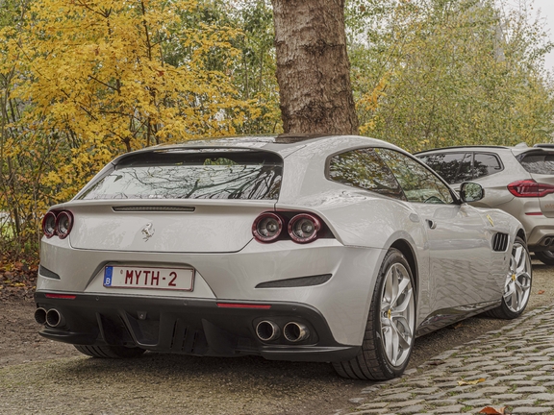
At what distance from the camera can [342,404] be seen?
4334 mm

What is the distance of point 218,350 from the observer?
4424 millimetres

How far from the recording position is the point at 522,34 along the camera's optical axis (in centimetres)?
3212

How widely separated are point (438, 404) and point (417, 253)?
1.34m

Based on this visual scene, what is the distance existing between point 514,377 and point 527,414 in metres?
0.89

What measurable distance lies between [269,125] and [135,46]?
539 centimetres

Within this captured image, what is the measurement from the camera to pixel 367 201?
190 inches

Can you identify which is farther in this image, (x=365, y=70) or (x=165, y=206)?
(x=365, y=70)

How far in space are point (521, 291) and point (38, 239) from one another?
6805 mm

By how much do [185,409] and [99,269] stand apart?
940 mm

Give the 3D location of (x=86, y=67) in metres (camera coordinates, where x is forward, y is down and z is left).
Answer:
(9.63, -1.67, 2.27)

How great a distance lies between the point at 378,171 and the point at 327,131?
3.45m

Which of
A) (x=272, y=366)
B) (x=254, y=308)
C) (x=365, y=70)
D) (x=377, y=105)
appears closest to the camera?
(x=254, y=308)

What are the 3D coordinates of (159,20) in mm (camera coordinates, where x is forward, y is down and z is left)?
(9862, -2283, 1437)

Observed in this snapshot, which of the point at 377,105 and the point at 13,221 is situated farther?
the point at 377,105

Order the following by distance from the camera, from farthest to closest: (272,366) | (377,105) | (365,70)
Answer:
1. (365,70)
2. (377,105)
3. (272,366)

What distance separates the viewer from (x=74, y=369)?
5314 millimetres

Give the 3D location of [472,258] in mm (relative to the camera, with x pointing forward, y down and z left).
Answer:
(6220, 397, -1510)

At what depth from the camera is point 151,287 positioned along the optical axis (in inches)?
173

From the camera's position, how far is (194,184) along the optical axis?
15.0 ft

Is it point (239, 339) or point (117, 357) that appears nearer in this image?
point (239, 339)

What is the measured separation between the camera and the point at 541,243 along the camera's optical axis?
10842 mm

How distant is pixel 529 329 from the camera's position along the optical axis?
651 centimetres
